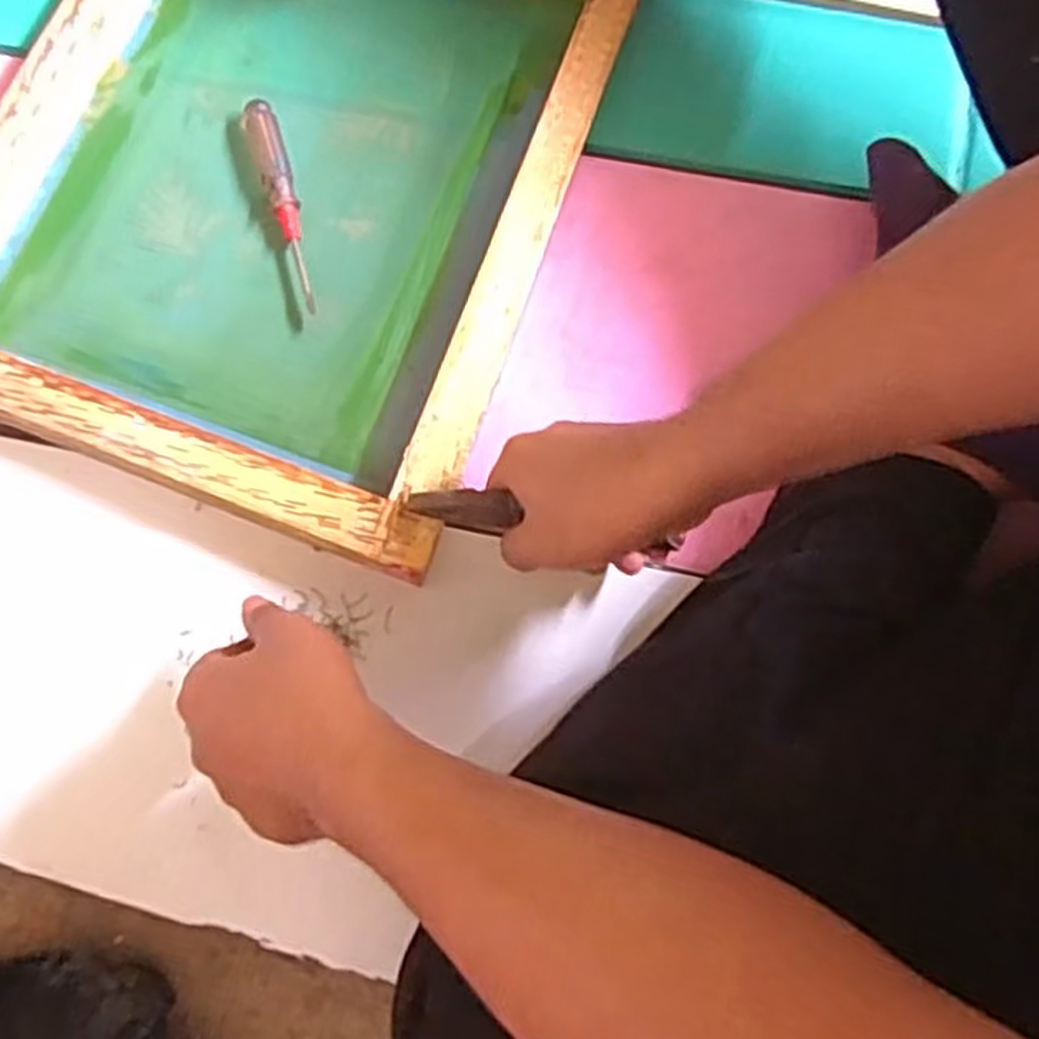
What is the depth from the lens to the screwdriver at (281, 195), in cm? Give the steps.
Edge pixels: (252, 99), (310, 316)
Physical span across the line of sight ≈ 15.3 cm
Apparent span = √((310 - 252)² + (316 - 99)²) = 225 px
Focal length ≈ 970 px
Distance = focal length × physical span / apparent span = 970 × 15.3 / 225 = 66.0 cm
